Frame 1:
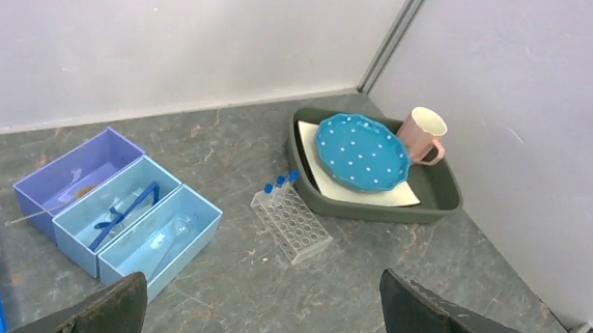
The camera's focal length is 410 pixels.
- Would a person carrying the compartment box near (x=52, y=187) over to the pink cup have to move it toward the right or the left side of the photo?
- right
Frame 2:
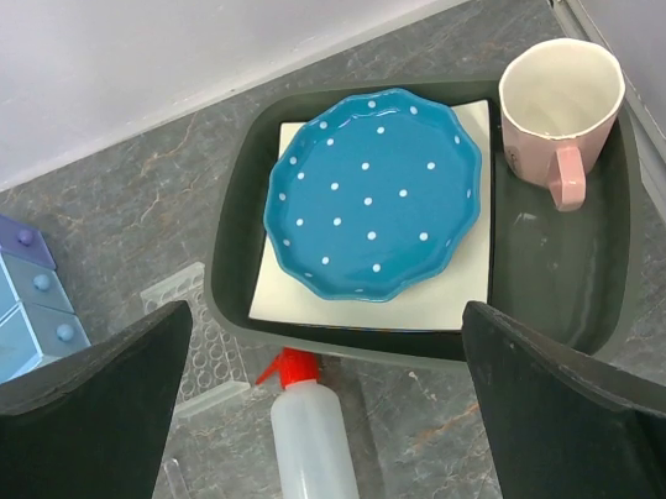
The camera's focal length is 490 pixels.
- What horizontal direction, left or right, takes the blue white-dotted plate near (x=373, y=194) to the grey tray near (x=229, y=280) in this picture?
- left
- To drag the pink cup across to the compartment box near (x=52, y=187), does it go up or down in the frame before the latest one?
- down
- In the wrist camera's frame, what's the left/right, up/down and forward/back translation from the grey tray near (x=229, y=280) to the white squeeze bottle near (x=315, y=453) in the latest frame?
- 85 millimeters to the right, 127 millimeters down and 89 millimeters back
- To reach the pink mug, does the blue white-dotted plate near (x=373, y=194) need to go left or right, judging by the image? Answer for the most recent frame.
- right
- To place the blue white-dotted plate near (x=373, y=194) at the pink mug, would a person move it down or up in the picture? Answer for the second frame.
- up
